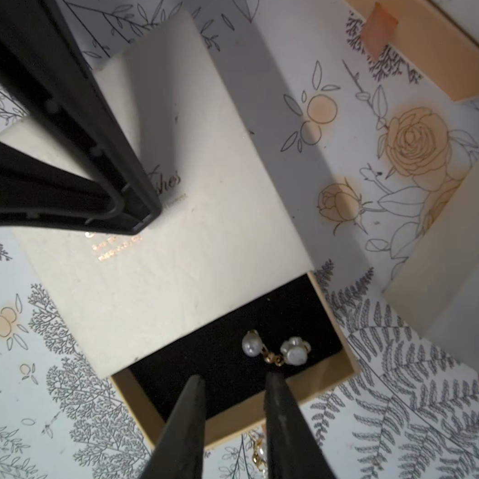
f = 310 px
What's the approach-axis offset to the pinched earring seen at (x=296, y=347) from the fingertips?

The pinched earring seen at (x=296, y=347): 2.7 centimetres.

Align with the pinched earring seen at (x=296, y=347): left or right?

Confirmed: right.

